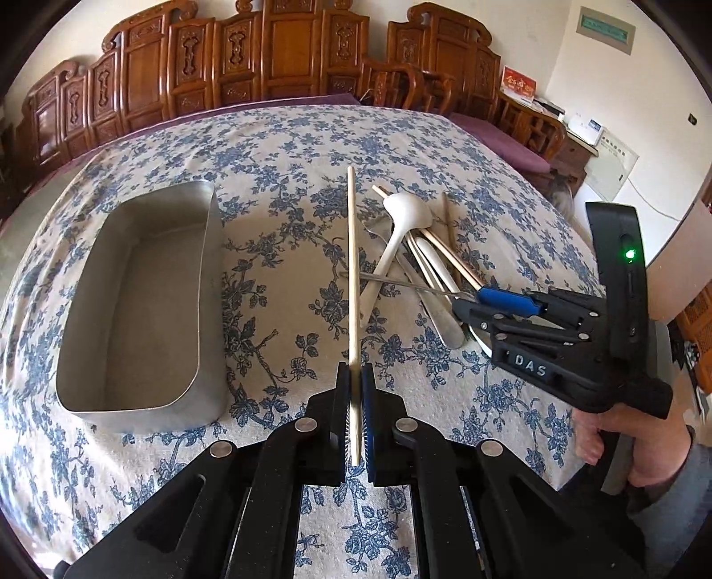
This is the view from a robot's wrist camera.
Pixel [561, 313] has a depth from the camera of 6.6 inches.
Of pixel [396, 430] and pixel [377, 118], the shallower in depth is pixel [396, 430].
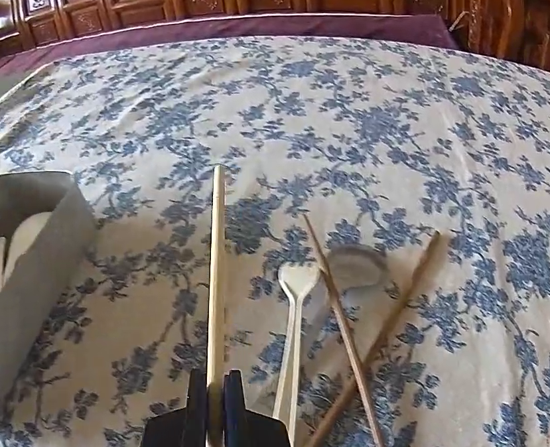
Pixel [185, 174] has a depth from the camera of 14.7 inches.
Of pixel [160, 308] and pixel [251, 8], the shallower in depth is pixel [160, 308].
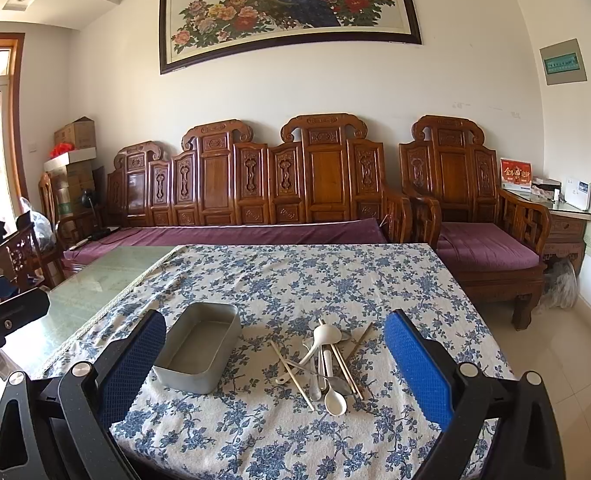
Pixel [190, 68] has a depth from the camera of 59.0 inches.
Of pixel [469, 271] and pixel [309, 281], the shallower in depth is pixel [309, 281].
